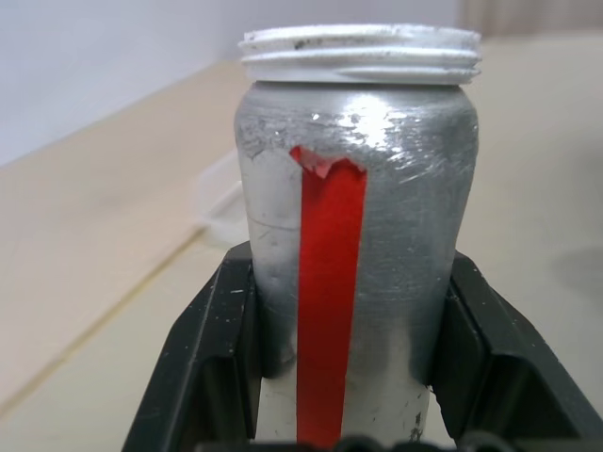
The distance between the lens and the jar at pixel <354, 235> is 2.3in.
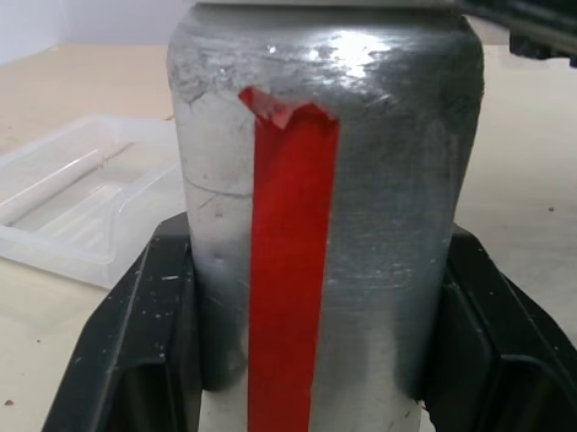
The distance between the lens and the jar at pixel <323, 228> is 2.3in.
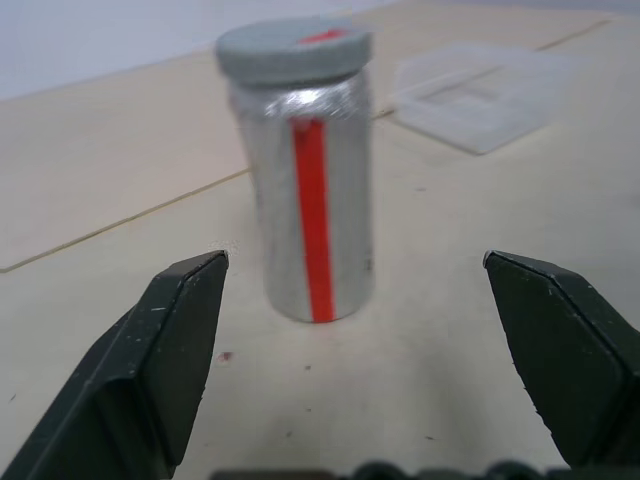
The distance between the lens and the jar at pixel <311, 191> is 5.0in.
